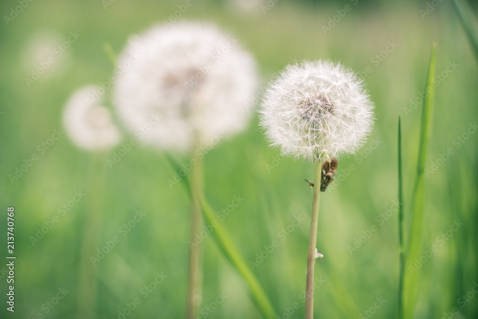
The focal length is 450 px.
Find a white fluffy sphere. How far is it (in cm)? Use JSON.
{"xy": [184, 85], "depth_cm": 15.1}
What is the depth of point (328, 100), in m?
0.100
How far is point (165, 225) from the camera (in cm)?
21.5
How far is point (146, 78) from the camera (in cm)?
15.7
